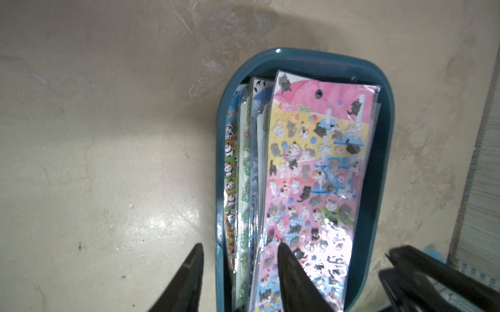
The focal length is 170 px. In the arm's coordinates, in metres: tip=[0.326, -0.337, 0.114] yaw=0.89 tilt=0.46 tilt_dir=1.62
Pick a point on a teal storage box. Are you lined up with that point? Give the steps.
Teal storage box: pixel (318, 65)
Going straight down, the gripper lands at: (211, 188)
Error right in the picture ≈ 0.076 m
Error up in the picture ≈ 0.104 m
Picture right, in the arm's axes = (cos(yaw), sin(yaw)) = (cos(0.89), sin(0.89)) = (0.629, 0.777)
Picture up, in the arm's axes = (-sin(yaw), cos(yaw)) = (-0.777, 0.629)
Move = error right × picture right + error up × picture up = 0.076 × (0.629, 0.777) + 0.104 × (-0.777, 0.629) = (-0.033, 0.124) m
Goal = tip + move = (0.326, -0.337) + (-0.033, 0.124) = (0.293, -0.213) m
Length of the move = √((-0.033)² + 0.124²) = 0.128 m
Lined up (within 0.02 m)? 0.128 ≥ 0.02, so no
